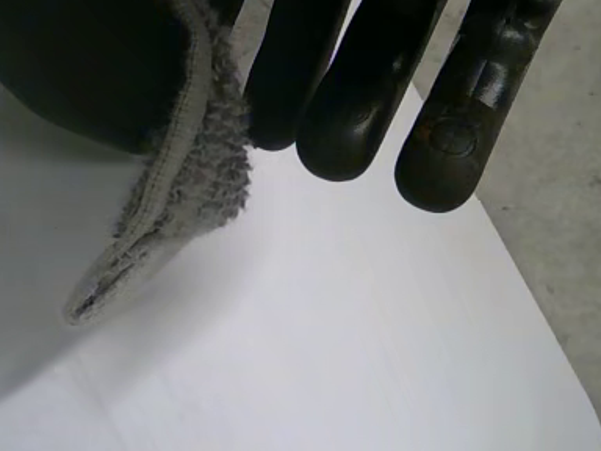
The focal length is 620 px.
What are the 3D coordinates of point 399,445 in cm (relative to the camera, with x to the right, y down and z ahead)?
(4.7, 10.5, 30.3)

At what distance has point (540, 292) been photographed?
26.14 inches

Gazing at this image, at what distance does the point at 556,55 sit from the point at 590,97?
51 mm

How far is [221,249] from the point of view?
0.821 feet

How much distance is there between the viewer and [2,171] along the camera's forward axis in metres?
0.177

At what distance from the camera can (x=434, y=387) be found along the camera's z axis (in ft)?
1.186

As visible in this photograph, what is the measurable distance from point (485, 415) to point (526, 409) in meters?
0.088

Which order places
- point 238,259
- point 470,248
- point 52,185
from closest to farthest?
point 52,185, point 238,259, point 470,248

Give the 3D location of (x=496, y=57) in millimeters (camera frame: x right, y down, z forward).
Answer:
(37, -32, 117)

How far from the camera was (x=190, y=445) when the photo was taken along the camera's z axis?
0.197 metres

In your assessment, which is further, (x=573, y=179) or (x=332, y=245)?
(x=573, y=179)

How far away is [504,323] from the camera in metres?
0.532

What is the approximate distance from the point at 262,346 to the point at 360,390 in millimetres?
70

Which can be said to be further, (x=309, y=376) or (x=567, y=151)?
(x=567, y=151)

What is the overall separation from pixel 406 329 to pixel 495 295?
0.211 m

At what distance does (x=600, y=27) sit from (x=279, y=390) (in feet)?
1.650

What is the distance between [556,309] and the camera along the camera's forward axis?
663 millimetres

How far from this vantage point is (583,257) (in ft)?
2.097

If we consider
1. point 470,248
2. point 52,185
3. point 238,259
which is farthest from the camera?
point 470,248

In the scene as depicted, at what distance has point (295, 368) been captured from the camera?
25.9cm

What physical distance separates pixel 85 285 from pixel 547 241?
564 mm

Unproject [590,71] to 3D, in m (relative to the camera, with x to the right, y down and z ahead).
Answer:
(0.270, -0.145, 0.592)

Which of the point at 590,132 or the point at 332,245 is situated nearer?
the point at 332,245
